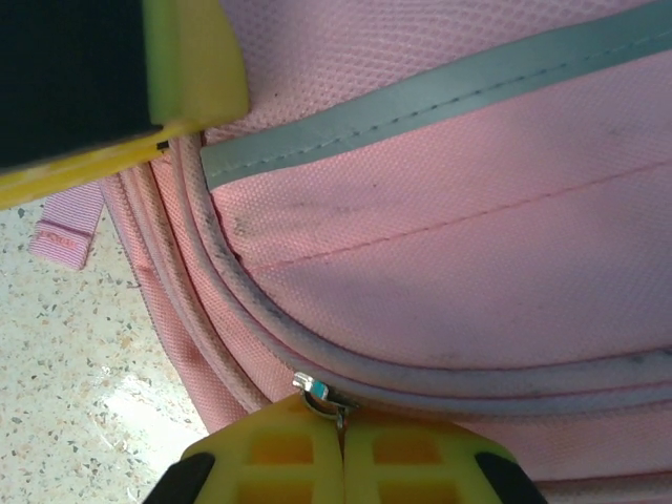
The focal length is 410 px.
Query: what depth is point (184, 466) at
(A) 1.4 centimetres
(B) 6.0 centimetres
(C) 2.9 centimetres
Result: B
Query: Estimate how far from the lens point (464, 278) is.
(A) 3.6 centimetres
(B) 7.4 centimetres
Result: B
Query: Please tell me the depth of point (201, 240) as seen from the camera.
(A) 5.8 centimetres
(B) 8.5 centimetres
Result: B
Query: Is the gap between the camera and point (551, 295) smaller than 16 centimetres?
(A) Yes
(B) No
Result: A
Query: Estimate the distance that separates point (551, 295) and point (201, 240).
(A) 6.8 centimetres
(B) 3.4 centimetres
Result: A
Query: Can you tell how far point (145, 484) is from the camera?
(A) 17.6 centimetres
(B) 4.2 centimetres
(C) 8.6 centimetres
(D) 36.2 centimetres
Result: A
